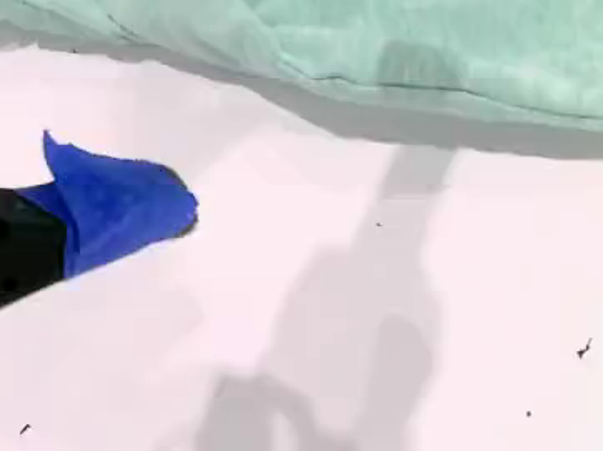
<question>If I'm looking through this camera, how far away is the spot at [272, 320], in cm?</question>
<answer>18.7 centimetres</answer>
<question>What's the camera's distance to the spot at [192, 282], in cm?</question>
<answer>19.9 centimetres</answer>
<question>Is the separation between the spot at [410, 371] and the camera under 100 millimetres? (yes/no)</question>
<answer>No</answer>
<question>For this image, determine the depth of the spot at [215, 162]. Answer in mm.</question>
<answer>198 millimetres</answer>
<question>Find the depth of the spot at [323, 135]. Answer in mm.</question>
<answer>185 millimetres</answer>
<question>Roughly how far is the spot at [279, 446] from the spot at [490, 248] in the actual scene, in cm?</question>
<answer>7.8 centimetres</answer>
